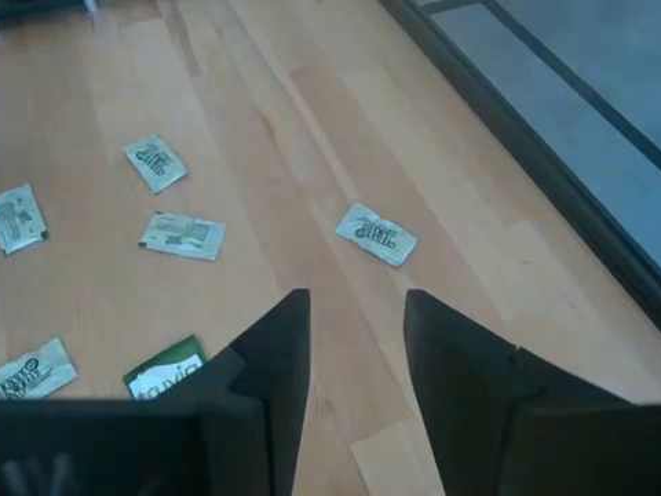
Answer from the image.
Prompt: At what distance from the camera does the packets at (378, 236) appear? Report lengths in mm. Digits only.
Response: 358

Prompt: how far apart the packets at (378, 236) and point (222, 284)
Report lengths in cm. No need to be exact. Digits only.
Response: 13

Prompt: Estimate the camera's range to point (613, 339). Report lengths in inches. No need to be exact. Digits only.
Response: 13

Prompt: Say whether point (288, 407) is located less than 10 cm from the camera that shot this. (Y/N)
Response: Y

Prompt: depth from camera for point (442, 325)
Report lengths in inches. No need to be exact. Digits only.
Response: 3

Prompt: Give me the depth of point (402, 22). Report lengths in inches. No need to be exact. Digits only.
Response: 20

